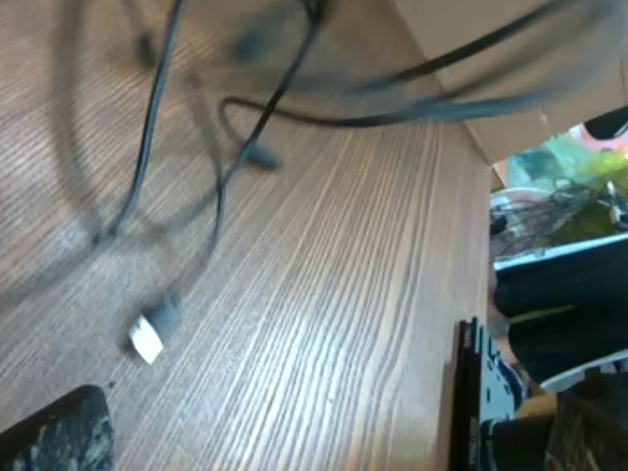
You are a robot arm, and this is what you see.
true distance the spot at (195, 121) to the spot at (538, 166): 95.3 inches.
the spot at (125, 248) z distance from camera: 11.7 inches.
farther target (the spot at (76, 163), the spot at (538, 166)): The spot at (538, 166).
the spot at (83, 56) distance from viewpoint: 12.6 inches.
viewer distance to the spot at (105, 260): 11.3 inches.
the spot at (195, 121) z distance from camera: 14.8 inches.
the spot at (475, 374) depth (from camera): 21.3 inches.
